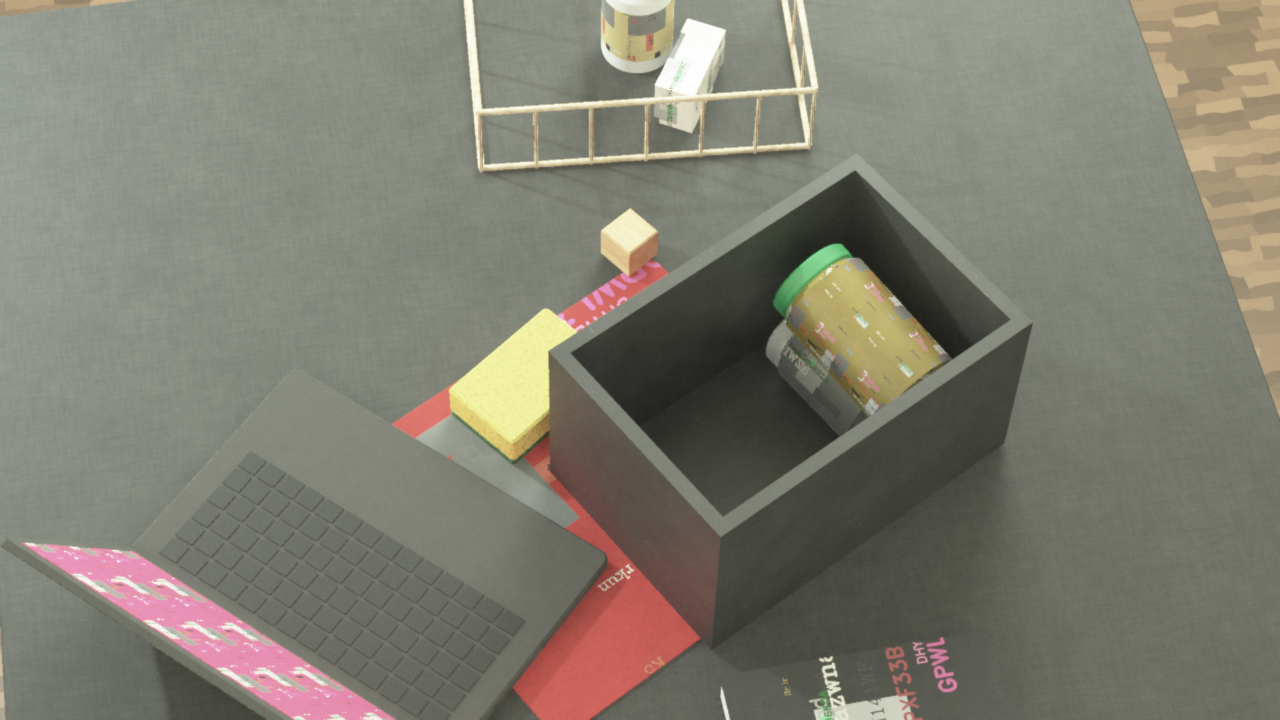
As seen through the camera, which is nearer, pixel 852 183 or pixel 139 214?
pixel 852 183

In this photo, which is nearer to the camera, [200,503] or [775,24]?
[200,503]

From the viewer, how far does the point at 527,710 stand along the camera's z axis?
207.5 cm

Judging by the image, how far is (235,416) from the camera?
221.4 cm

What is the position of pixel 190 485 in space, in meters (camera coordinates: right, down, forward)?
(-0.348, 0.097, 2.162)

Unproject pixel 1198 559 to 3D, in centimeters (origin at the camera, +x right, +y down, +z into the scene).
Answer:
(43.2, 15.4, 215.7)

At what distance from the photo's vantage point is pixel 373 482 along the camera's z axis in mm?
2166

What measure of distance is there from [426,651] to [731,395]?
0.333 m

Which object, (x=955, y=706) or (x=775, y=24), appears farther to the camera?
(x=775, y=24)

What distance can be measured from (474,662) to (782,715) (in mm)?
233

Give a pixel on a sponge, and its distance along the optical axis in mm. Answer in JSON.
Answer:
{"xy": [512, 389], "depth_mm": 2189}

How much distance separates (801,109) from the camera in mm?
2391

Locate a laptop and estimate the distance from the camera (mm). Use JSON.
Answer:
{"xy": [337, 570], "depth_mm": 2121}

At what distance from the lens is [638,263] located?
229.0cm

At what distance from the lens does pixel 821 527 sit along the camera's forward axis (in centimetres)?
207.6

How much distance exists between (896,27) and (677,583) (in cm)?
61.9

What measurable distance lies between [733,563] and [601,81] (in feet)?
1.855

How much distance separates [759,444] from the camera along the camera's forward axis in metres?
2.202

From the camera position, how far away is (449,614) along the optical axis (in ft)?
6.895
